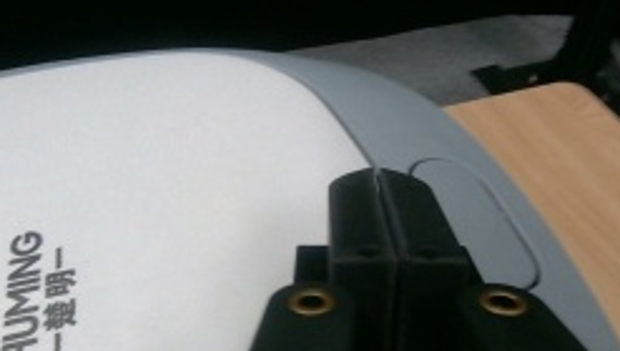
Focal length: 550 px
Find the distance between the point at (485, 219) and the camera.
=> Approximately 12.5 centimeters.
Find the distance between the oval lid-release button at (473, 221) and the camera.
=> Approximately 12.4 centimeters.
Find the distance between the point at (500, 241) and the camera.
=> Approximately 12.1 centimeters.
